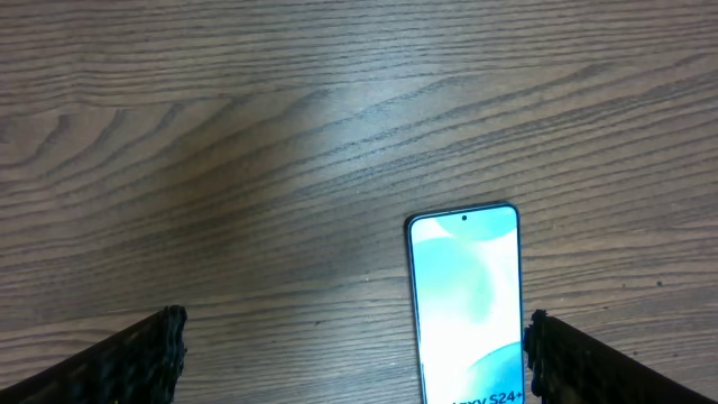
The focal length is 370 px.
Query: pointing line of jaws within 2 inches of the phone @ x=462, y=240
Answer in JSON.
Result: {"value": false}
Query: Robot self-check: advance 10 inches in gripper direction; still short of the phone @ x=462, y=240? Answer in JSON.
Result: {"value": false}
